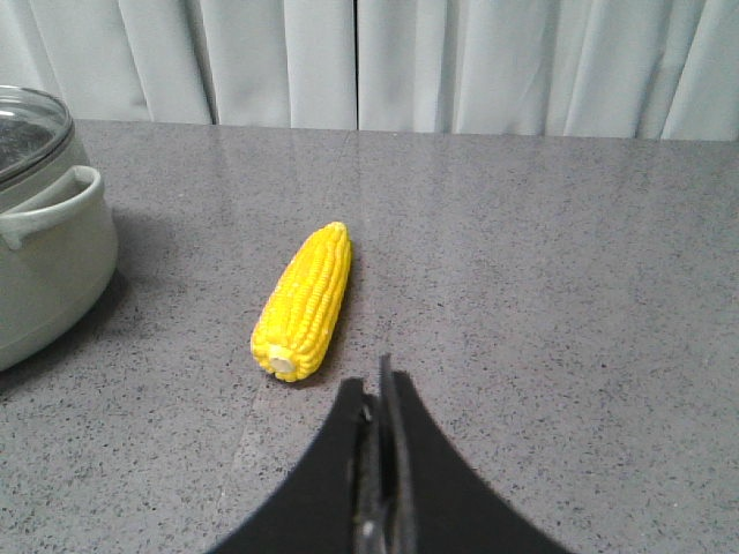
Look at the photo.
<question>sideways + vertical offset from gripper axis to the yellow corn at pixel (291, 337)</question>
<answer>left 5.3 centimeters, down 10.3 centimeters</answer>
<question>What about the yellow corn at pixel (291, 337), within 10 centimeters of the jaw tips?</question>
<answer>no</answer>
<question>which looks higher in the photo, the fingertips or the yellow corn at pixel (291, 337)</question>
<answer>the yellow corn at pixel (291, 337)</answer>
